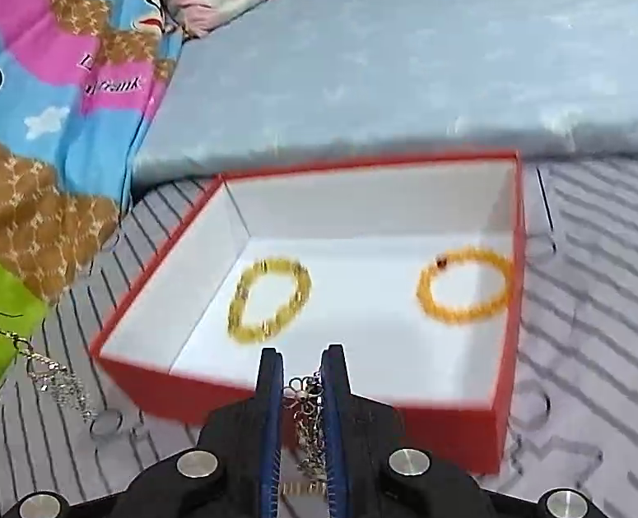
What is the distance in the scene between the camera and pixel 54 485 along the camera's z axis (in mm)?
286

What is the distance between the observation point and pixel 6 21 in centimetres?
55.8

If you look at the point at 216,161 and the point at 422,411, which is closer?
the point at 422,411

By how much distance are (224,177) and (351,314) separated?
0.155 metres

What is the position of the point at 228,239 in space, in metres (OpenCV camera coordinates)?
(-0.072, -0.015, 0.404)

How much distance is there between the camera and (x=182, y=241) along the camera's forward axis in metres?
0.356

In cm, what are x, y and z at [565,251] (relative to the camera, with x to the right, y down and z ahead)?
(16.2, -0.4, 30.8)

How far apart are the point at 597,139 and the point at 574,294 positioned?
149 mm

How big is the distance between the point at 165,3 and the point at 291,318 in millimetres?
821

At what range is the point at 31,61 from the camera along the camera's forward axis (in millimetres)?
597

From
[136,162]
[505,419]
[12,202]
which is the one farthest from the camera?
[136,162]

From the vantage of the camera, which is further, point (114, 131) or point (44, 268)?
point (114, 131)

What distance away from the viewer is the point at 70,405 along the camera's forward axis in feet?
1.109

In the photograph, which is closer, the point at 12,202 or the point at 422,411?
the point at 422,411

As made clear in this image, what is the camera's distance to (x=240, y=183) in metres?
0.392

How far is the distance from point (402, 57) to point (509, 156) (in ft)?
0.939

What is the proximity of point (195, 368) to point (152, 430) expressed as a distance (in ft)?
0.172

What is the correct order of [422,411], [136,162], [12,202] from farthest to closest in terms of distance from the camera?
1. [136,162]
2. [12,202]
3. [422,411]

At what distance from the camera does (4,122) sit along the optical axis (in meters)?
0.526

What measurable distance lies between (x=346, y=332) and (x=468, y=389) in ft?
0.292

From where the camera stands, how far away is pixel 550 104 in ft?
1.246

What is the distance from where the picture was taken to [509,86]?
0.424 meters

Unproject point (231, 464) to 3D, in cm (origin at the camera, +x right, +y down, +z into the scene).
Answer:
(-1.5, 3.6, 8.2)
